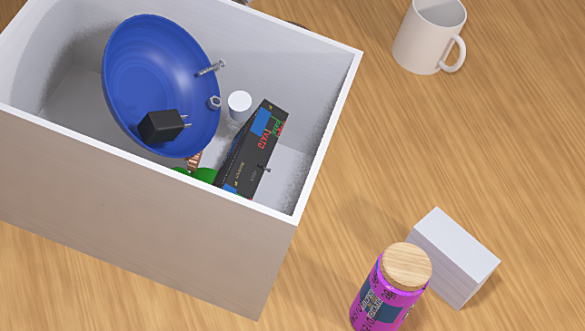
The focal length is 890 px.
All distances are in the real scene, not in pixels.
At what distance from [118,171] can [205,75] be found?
0.26 m

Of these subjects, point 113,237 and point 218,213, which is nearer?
point 218,213

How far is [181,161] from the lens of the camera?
1247mm

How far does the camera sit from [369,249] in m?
1.23

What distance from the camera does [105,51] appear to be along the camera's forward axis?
1055 millimetres

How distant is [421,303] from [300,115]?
30.9 centimetres

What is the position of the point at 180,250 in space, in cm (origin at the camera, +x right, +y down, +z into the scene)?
(-13.4, 10.2, 105.6)

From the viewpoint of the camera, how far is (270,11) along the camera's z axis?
148.7 cm

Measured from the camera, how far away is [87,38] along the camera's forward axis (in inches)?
49.89

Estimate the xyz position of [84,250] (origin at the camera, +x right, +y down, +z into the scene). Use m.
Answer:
(-0.263, 0.108, 1.120)

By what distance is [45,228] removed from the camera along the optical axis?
1.11m

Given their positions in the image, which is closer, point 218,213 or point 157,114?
point 218,213

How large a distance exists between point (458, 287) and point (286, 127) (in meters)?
0.33

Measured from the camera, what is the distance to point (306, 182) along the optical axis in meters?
0.99

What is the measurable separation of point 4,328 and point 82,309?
93 millimetres

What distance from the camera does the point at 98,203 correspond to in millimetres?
1035
